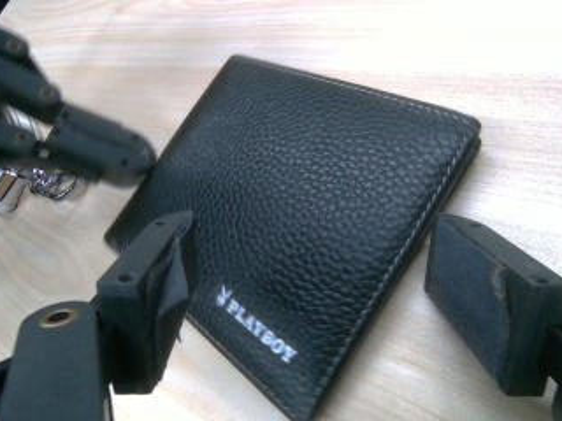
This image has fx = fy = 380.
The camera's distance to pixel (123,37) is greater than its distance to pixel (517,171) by 6 inches.
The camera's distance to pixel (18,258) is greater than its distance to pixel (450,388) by 5 inches.
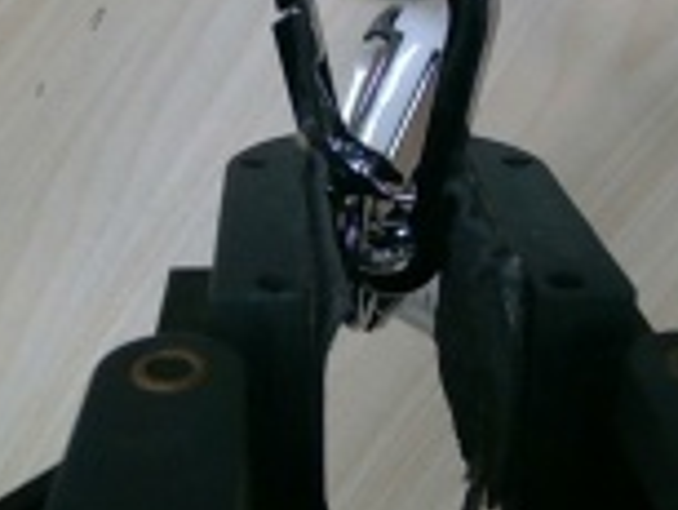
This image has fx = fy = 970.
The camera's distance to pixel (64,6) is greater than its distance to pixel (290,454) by 10 inches.
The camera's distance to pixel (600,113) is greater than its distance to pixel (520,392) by 9 inches.
